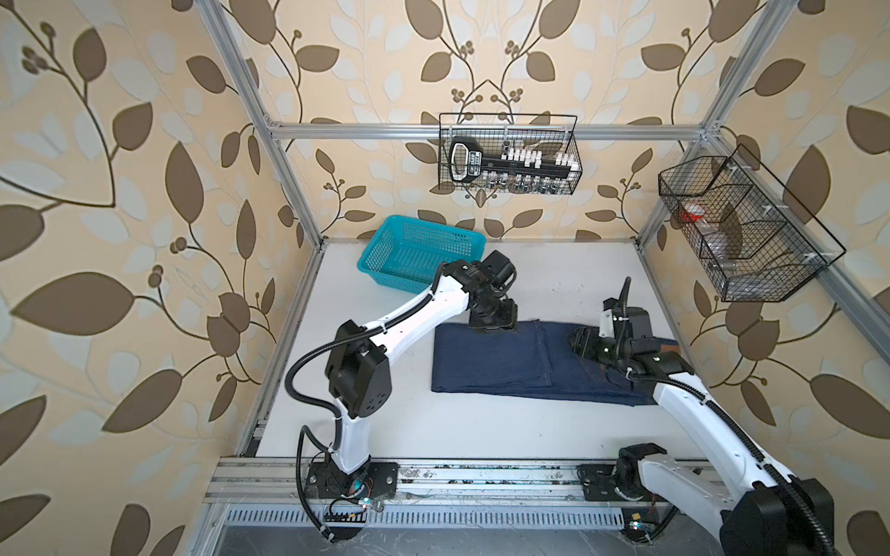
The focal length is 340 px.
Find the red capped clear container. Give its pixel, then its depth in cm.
(695, 211), 82.3 cm
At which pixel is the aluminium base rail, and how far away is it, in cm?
(245, 494), 73.9 cm
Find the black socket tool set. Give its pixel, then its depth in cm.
(509, 168), 86.0 cm
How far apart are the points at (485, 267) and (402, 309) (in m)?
0.206
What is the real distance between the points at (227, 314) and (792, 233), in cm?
121.3
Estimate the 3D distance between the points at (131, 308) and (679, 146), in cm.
133.0
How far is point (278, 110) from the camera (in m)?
0.914
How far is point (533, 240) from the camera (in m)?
1.247
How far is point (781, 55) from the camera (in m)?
0.738
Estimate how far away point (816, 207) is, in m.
0.656
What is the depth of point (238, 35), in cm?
77.9
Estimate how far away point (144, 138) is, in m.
0.597
